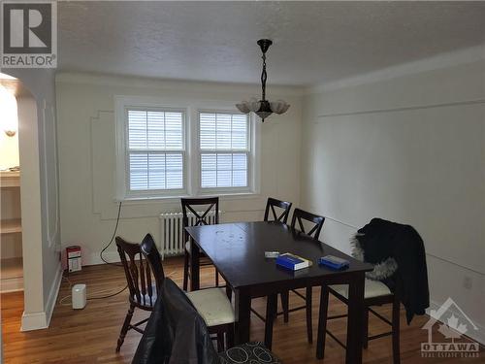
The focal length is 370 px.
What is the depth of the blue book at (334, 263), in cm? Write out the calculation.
Opposite edges: (318, 259), (349, 266)
Actual size: about 19.8 cm
Apparent size = sqrt((349 - 318)^2 + (266 - 259)^2) = 32 px
Distance from the camera = focal length * actual size / apparent size = 370 * 19.8 / 32 = 228.9 cm
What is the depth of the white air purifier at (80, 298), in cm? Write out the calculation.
Opposite edges: (78, 283), (79, 309)
Actual size: about 23.8 cm
Apparent size = sqrt((79 - 78)^2 + (309 - 283)^2) = 26 px
Distance from the camera = focal length * actual size / apparent size = 370 * 23.8 / 26 = 338.7 cm
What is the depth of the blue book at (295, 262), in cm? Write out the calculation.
Opposite edges: (277, 256), (309, 266)
Actual size: about 21.4 cm
Apparent size = sqrt((309 - 277)^2 + (266 - 256)^2) = 34 px
Distance from the camera = focal length * actual size / apparent size = 370 * 21.4 / 34 = 232.9 cm
